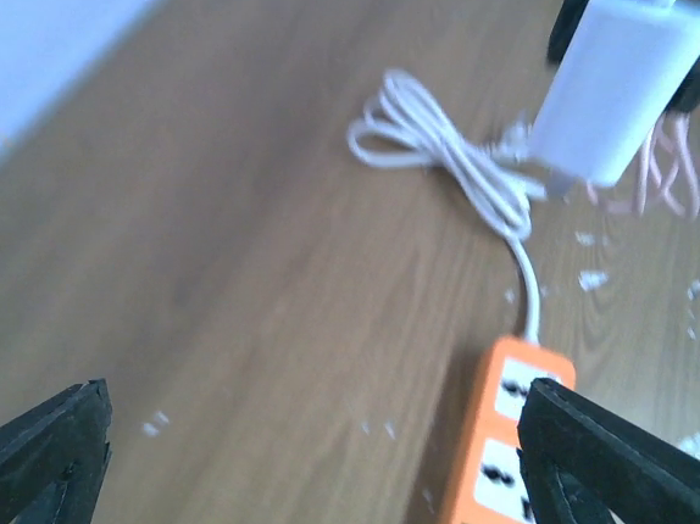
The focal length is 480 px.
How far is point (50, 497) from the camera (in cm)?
8.0
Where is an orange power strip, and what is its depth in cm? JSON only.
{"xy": [487, 491], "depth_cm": 25.3}
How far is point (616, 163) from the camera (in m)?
0.13
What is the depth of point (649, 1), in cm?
11.2
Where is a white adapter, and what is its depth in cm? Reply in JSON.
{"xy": [633, 49], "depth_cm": 10.9}
